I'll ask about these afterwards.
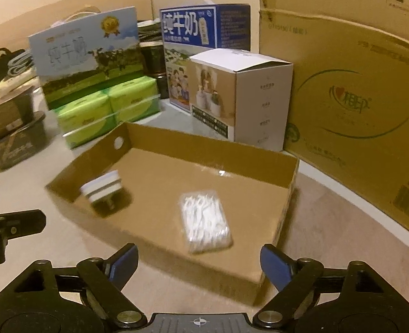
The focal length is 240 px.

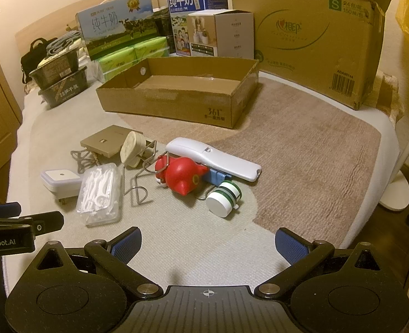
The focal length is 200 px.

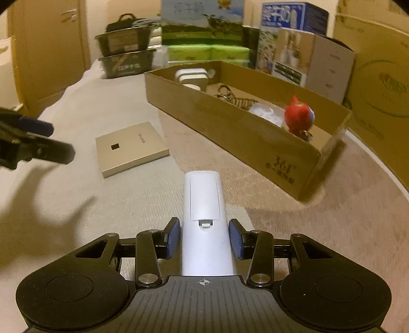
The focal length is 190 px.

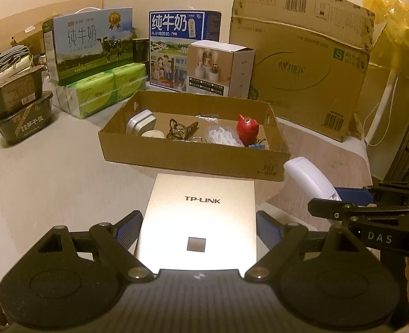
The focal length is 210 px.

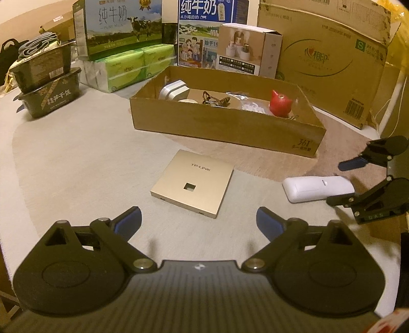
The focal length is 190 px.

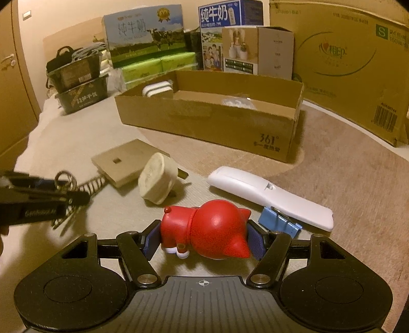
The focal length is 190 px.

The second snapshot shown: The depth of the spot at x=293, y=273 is 2.4 inches.
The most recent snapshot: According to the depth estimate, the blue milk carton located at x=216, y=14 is 18.6 inches from the camera.
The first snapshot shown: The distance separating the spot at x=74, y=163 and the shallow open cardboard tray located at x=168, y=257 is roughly 9.4 inches.
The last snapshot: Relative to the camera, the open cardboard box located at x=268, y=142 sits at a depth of 9.5 inches.
